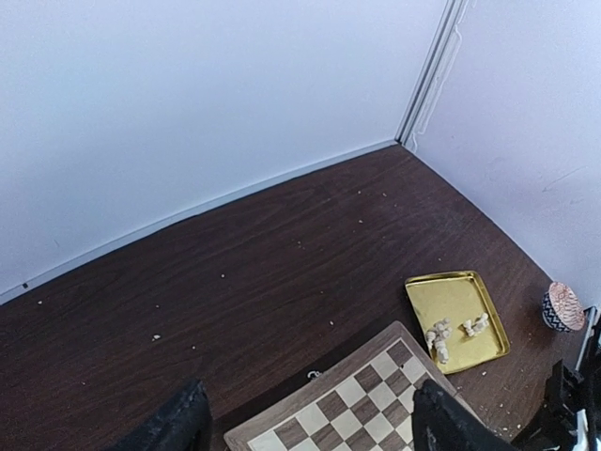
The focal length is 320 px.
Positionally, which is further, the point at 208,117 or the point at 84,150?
the point at 208,117

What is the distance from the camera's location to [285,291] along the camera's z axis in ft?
1.56

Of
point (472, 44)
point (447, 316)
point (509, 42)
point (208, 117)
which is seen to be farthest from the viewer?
point (472, 44)

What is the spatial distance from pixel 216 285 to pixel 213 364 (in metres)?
0.12

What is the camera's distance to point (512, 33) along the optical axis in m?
0.52

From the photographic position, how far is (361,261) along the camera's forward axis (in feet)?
1.77

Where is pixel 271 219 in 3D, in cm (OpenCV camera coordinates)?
(-6.7, -2.8, 56.4)

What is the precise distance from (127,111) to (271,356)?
15.24 inches

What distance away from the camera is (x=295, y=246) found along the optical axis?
1.753 feet

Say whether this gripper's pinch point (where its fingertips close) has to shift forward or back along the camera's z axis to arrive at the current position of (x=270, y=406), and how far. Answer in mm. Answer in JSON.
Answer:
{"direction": "forward", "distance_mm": 266}

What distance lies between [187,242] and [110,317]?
175 mm

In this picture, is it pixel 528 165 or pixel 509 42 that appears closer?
pixel 509 42

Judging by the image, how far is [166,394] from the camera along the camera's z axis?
0.34m

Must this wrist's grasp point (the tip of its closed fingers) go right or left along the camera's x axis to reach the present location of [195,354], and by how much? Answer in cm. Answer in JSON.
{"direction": "left", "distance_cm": 15.2}

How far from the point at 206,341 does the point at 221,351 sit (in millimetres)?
25

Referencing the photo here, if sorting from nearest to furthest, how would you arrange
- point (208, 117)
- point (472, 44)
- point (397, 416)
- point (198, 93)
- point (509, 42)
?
point (397, 416)
point (198, 93)
point (208, 117)
point (509, 42)
point (472, 44)

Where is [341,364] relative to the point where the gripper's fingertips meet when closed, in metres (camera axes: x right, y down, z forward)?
(0.040, 0.113, 0.290)

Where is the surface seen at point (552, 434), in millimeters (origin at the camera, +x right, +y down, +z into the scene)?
(195, 160, 167)

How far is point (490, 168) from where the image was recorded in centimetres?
71.8

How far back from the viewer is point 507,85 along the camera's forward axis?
1.943 feet

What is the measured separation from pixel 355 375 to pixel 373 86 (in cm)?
59.3

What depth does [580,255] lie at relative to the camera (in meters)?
0.58

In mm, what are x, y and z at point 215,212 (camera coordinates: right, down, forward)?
(-168, -40, 551)

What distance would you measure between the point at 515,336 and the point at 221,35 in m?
0.70

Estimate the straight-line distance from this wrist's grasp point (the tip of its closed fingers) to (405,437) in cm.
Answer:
33.5

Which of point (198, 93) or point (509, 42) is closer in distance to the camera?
point (198, 93)

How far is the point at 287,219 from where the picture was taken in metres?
0.57
